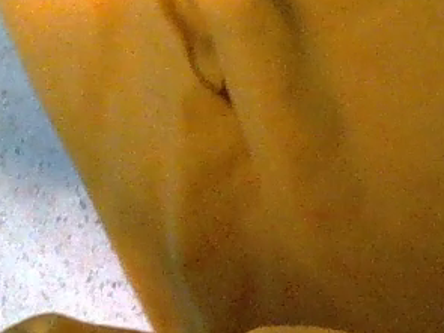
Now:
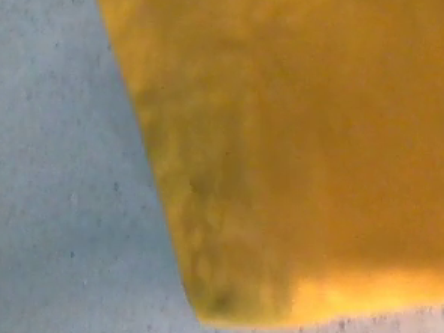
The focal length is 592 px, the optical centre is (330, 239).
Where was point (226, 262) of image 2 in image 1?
out of view
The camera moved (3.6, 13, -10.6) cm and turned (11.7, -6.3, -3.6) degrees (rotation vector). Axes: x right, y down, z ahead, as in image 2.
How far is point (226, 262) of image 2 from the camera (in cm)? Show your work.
Match in image 1: out of view, so can't triangulate
Depth ≈ 31.1 cm
